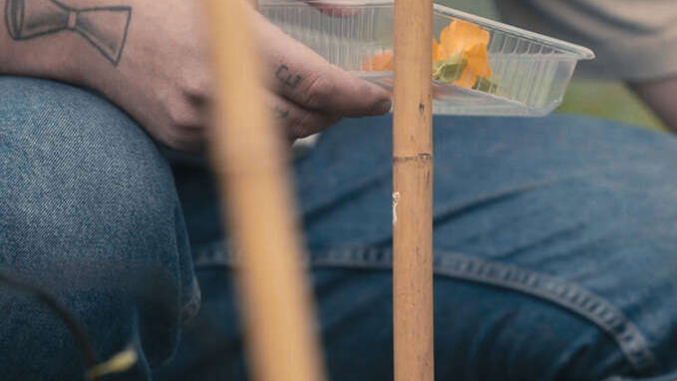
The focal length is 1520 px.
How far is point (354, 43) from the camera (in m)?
0.843
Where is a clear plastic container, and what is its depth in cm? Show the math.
Pixel: (372, 46)
Opposite edges: (258, 7), (566, 82)
Span in the image = √((566 − 258)² + (82 − 7)²) = 317 px
True span ≈ 17.0 cm
Depth = focal length × true span ÷ span in the image = 1520 × 17.0 ÷ 317 = 81.5 cm
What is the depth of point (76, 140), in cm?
81.3
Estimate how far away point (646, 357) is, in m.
0.966
